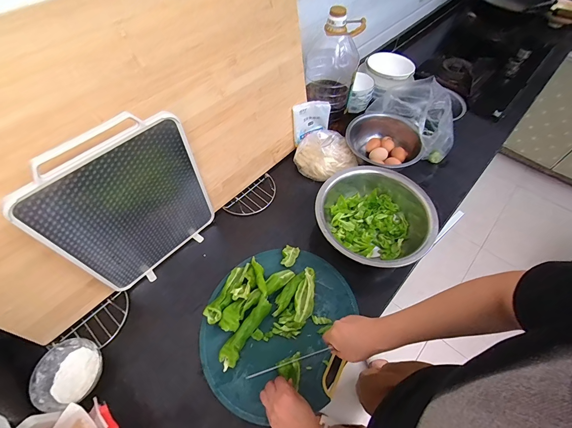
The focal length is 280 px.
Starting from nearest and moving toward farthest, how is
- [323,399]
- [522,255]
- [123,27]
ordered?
[123,27] → [323,399] → [522,255]

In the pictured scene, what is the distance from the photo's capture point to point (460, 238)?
155.8 centimetres

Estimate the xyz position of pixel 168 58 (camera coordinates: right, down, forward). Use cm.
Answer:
(-21.7, -28.6, 52.3)

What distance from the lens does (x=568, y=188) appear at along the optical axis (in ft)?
5.651

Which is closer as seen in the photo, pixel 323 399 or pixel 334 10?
pixel 323 399

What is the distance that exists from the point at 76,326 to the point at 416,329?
2.289 feet

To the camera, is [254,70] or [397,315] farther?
[254,70]

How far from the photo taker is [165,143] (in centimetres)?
51.6

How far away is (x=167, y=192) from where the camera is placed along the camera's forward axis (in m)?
0.592

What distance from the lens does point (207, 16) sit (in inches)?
21.66

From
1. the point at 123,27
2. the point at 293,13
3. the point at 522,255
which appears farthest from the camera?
the point at 522,255

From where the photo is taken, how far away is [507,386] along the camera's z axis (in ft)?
0.810

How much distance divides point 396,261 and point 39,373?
74.1cm

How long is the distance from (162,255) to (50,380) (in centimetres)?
30.9

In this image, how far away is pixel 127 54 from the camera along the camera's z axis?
48.1 cm

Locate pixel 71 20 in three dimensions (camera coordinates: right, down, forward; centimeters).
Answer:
(-31.5, -28.5, 41.7)

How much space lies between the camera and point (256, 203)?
2.675 feet

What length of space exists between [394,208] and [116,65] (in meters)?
0.697

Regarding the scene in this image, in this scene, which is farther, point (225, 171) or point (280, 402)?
point (225, 171)

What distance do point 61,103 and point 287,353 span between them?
0.609 meters

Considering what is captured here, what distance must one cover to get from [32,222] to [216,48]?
0.455m

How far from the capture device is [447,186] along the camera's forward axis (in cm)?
89.2

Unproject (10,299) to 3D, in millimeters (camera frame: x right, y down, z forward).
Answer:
(-498, 155, 512)
